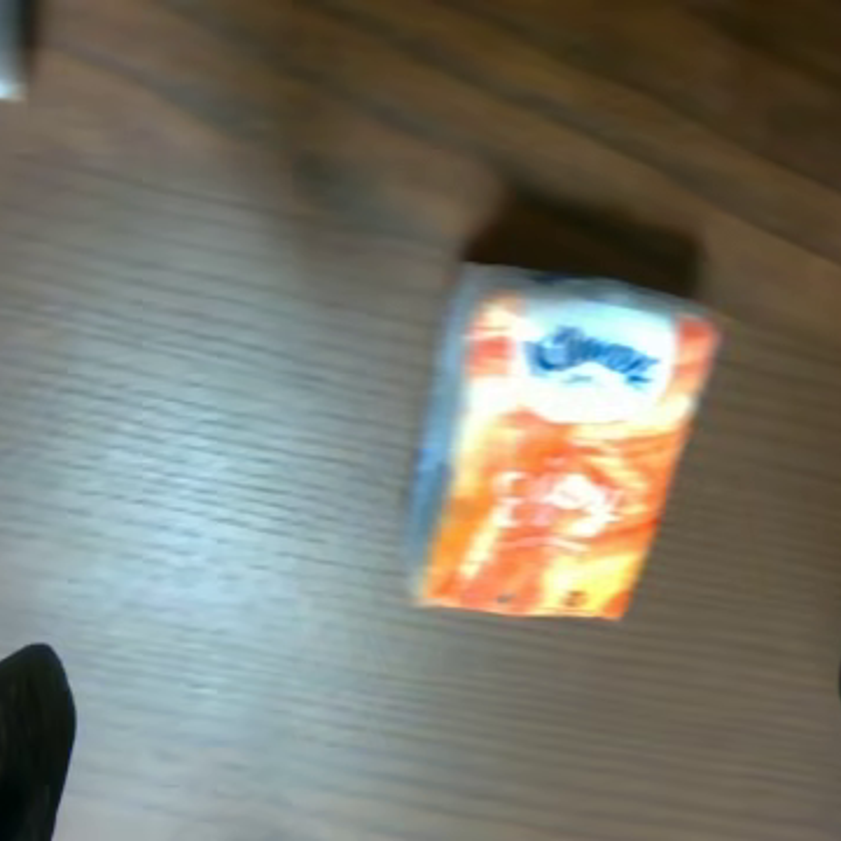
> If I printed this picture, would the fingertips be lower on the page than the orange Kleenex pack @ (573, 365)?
Yes.
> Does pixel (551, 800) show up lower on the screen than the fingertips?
Yes.
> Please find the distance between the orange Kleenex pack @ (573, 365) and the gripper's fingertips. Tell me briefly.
Close to 7.7 cm.
